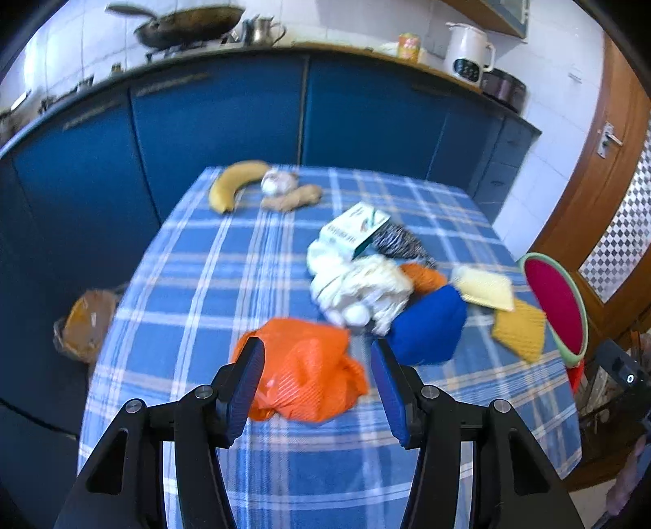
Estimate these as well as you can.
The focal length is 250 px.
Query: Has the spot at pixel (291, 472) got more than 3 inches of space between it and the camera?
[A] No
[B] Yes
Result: B
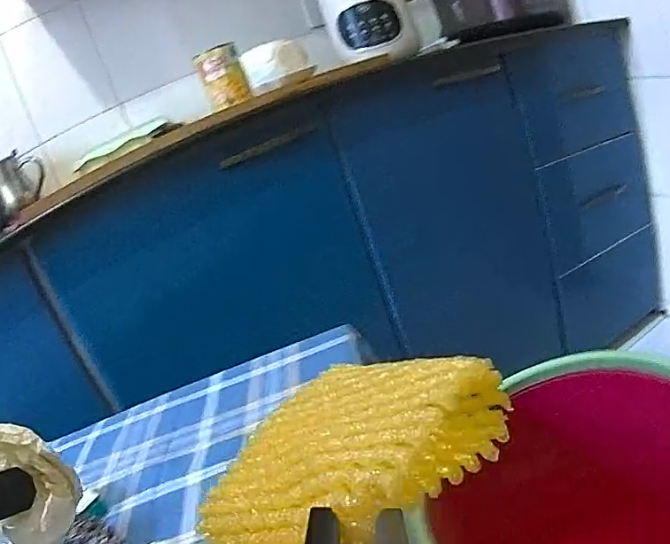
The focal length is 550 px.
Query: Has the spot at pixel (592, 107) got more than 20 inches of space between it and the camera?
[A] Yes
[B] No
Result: A
